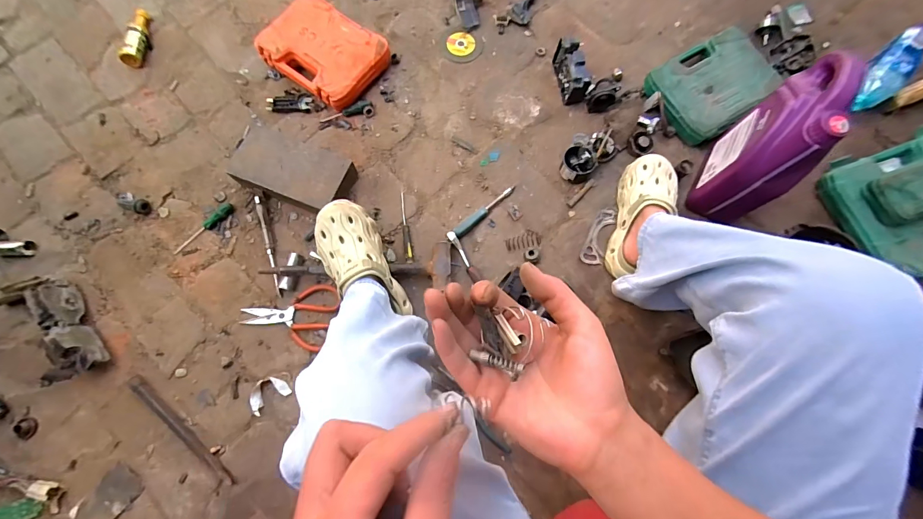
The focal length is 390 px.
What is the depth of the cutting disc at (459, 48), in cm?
91.4
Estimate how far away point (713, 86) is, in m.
0.824
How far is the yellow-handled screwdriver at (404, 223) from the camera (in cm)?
80.0
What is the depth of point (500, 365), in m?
0.245
